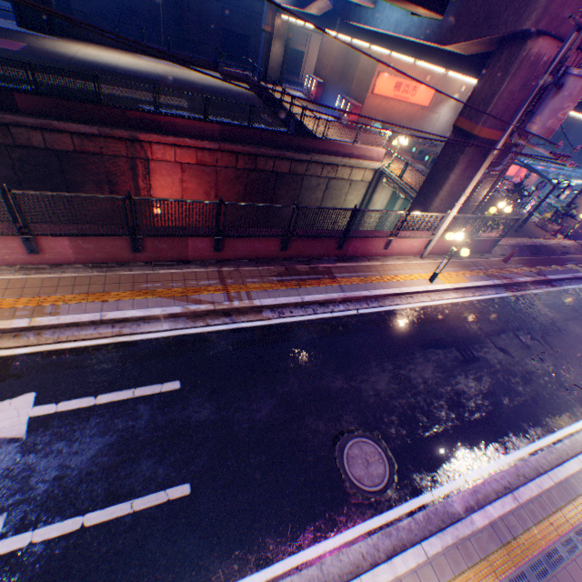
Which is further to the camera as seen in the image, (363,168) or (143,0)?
(143,0)

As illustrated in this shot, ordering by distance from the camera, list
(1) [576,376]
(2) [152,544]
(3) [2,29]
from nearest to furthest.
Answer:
(2) [152,544] < (1) [576,376] < (3) [2,29]

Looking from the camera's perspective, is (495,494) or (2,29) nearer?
(495,494)

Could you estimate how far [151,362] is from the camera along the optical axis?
6906mm

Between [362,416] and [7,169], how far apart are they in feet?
65.6

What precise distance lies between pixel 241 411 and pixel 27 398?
4.21 metres

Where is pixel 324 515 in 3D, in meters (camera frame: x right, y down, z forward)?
(0.63, 4.27, 5.55)

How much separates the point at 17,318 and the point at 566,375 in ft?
54.0

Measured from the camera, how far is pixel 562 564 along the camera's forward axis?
5.72 meters

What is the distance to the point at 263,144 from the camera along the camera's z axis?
713 inches

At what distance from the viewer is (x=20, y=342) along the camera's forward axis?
6500 millimetres

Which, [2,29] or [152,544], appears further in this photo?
[2,29]

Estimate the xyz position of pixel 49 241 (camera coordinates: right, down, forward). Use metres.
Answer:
(-6.24, -1.28, 7.52)

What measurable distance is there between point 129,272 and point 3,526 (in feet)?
19.0

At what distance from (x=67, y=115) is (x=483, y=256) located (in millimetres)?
21771

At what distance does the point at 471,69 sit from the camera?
40.6ft

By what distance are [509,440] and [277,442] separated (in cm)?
628

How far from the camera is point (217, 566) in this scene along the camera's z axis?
471 cm

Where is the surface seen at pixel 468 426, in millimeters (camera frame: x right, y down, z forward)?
(4725, 3589, 7734)

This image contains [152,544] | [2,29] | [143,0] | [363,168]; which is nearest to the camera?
[152,544]

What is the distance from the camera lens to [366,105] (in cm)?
2650

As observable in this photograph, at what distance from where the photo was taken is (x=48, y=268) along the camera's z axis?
7840 millimetres

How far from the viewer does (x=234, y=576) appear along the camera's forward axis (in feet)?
15.3
